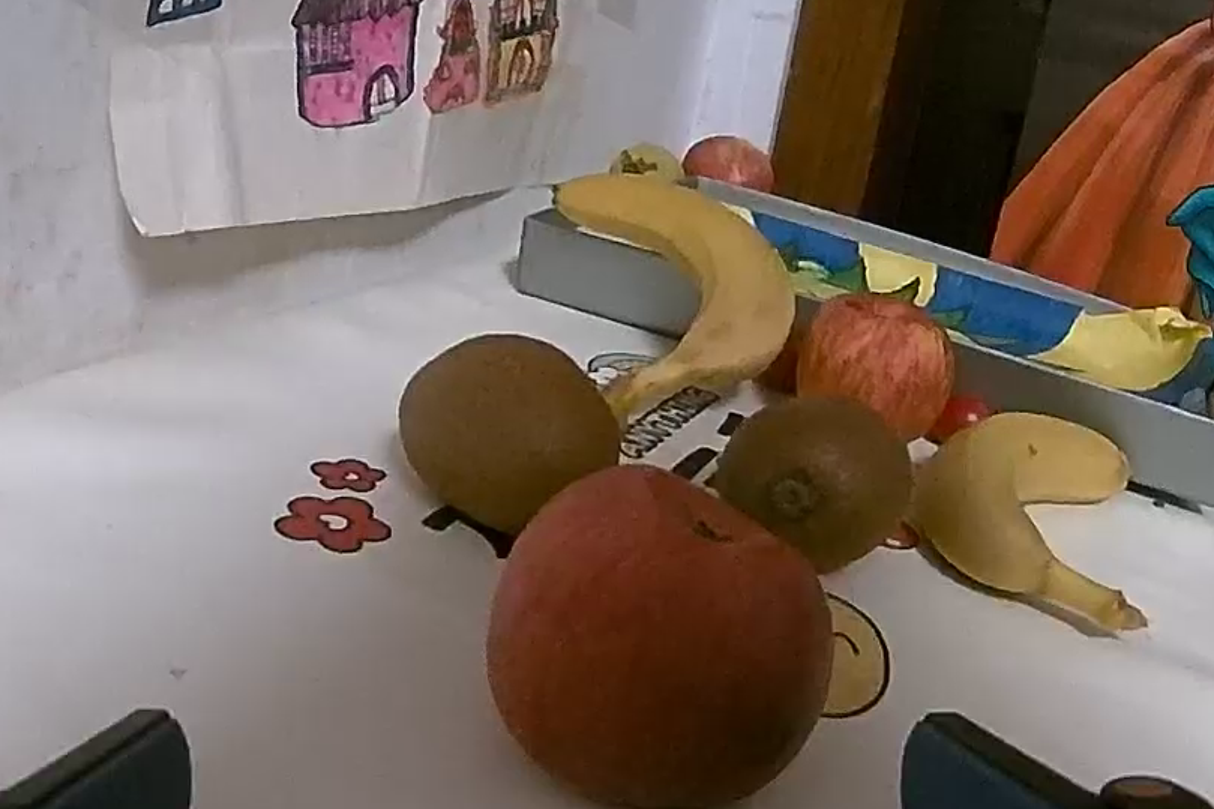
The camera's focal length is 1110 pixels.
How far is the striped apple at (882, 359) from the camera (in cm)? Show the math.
True span ≈ 6.1 cm
Opposite edges: (808, 326), (952, 391)
Span in the image = sqrt((952 - 808)^2 + (391 - 326)^2) = 158 px
Depth = focal length * true span / span in the image = 1110 * 6.1 / 158 = 42.9 cm
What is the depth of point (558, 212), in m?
0.50
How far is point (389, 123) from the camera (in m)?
0.47
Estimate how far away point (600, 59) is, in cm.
66.5
